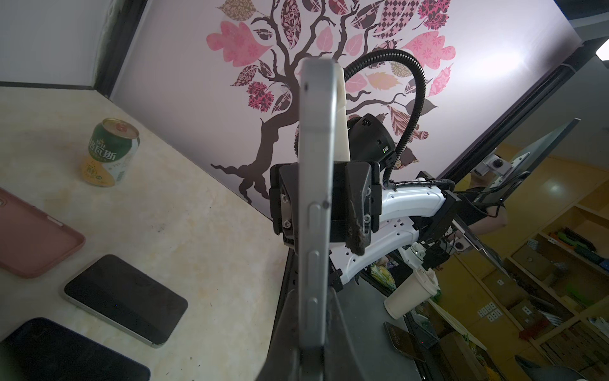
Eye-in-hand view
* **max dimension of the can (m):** 0.123
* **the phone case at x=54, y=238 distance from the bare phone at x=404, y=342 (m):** 0.885
